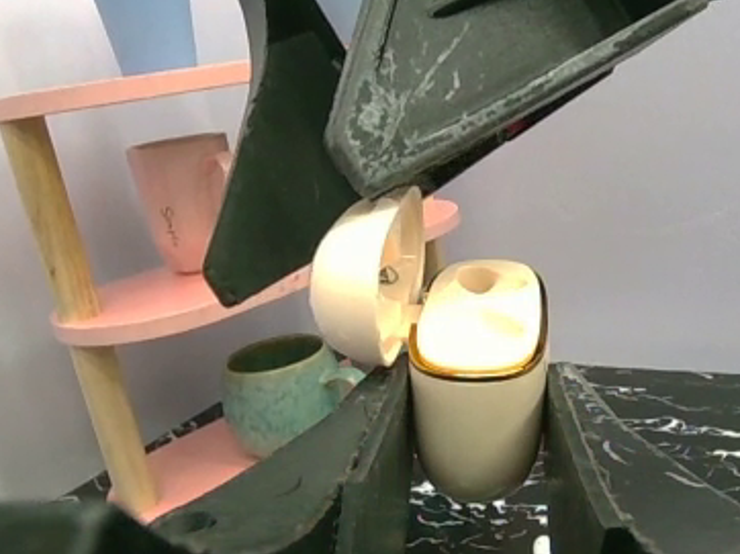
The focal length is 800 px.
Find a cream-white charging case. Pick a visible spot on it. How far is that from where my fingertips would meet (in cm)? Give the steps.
Where the fingertips would meet: pixel (475, 383), depth: about 14.9 cm
Cream-white charging case: pixel (475, 334), depth: about 12.6 cm
Ahead = object depth - fingertip depth = 12.6 - 14.9 = -2.3 cm
Right of the fingertips: about 0.0 cm
Down from the fingertips: about -1.1 cm
Total distance = sqrt(ahead^2 + right^2 + down^2) = sqrt((-2.3)^2 + 0.0^2 + (-1.1)^2) = 2.5 cm
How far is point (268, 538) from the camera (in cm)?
6.8
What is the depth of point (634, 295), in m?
0.883
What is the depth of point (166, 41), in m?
0.655
